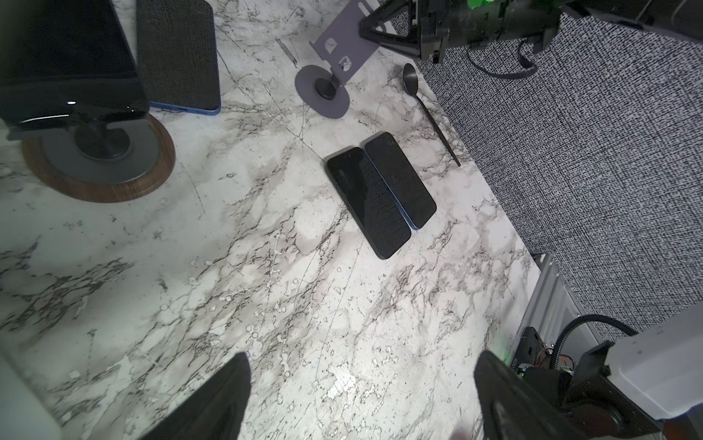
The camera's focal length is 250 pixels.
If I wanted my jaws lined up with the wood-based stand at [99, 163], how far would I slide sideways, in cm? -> left 21.4 cm
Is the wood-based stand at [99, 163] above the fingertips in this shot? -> yes
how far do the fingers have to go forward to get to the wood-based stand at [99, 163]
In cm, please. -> 14.3 cm
